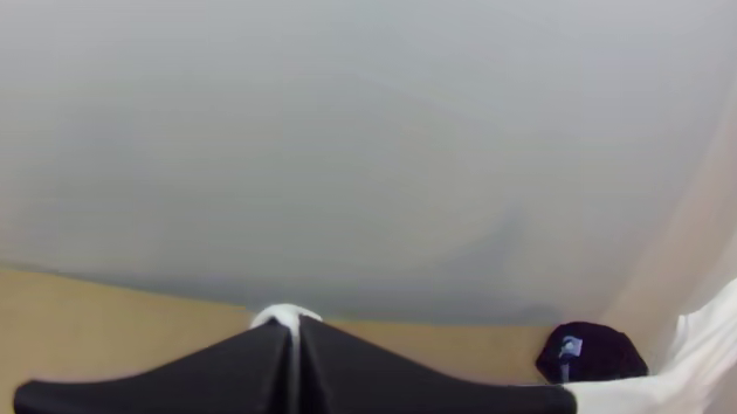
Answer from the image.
> What is the Euclidean distance between the point at (527,201) and the point at (301,216) in cm? A rough figure will do.
39 cm
> What is the Euclidean distance between the point at (191,235) and the point at (517,339) in cm? A rough figure will do.
65 cm
> What is the Euclidean distance between the point at (312,119) and the point at (21,228) in cm? A rough figure will do.
43 cm
> Guess how far the point at (527,201) is from the lens. (Unit: cm) A rough figure will do.
66 cm
> How much farther off is the point at (191,235) than the point at (140,115) in cm? A rough figure will do.
10 cm
> how far away is the point at (312,119) from the camera in this shot
(Unit: cm) A rough figure will do.
48 cm
> Seen from the camera, which is farther off, the point at (301,216) or the point at (517,339)?
the point at (517,339)
